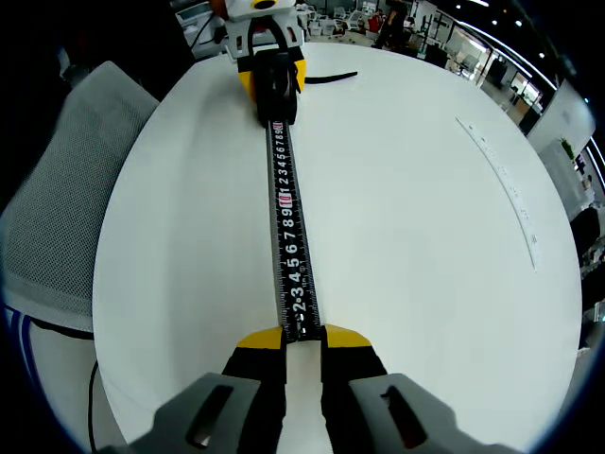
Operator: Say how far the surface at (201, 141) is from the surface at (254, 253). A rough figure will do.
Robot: I get 0.16 m.
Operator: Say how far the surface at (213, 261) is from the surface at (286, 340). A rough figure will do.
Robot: I get 0.08 m.
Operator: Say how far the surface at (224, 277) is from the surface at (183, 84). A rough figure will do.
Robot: I get 0.46 m.
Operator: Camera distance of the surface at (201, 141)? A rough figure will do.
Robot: About 0.20 m.
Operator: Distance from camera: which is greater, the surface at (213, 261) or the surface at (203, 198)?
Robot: That would be the surface at (203, 198).
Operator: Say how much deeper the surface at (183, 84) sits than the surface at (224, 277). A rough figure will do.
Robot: 0.15 m more distance.
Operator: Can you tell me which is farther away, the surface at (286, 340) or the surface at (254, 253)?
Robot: That's the surface at (254, 253).
